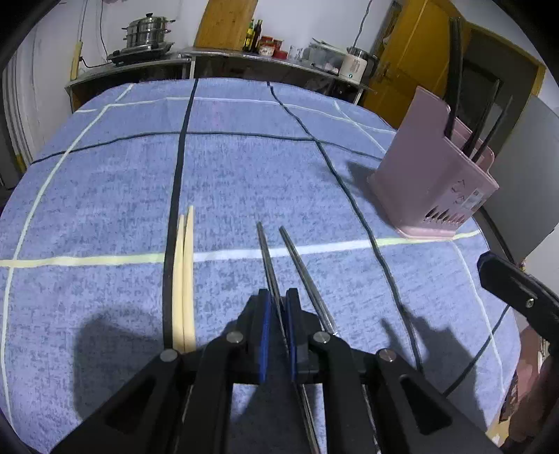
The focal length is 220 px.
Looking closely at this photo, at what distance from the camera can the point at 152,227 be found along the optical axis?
13.3 centimetres

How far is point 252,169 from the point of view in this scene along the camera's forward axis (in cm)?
19.5

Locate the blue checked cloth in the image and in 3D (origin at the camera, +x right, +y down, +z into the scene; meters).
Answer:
[245, 168], at (-0.029, -0.068, 0.195)

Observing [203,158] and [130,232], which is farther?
[203,158]

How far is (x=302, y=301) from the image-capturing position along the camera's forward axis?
13.0 cm

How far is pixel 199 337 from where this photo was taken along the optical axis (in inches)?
4.02

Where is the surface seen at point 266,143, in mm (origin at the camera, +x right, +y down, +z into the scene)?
(-11, -112, 230)

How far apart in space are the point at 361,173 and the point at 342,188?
0.059 meters

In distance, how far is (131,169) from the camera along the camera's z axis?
0.519 feet

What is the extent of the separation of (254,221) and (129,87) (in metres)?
0.461

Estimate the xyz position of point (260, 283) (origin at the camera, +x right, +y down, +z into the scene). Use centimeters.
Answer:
(-1.0, 2.7, 13.2)

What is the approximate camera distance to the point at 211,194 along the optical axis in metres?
0.164

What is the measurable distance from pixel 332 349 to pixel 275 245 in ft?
0.298

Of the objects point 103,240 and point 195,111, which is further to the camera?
point 195,111

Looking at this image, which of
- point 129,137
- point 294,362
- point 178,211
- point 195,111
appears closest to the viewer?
point 294,362

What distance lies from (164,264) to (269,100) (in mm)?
353

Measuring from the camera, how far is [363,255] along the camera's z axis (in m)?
0.165

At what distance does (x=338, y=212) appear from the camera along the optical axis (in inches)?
7.40
